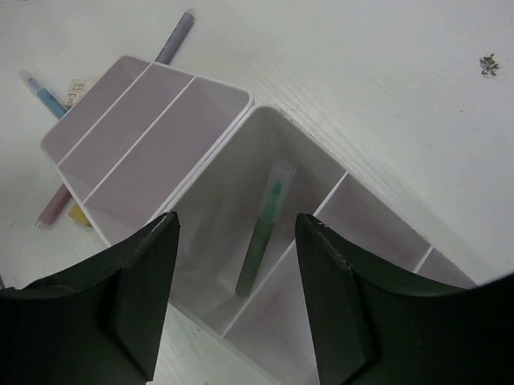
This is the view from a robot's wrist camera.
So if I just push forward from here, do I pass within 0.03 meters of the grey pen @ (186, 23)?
Nope.
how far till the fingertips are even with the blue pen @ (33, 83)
22.9 centimeters.
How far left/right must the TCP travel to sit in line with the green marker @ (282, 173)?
2.5 centimeters right.
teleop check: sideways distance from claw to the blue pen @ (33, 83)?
21.7 centimeters left.
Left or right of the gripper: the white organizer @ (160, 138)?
Left.
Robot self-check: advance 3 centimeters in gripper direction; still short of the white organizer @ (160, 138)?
Yep.
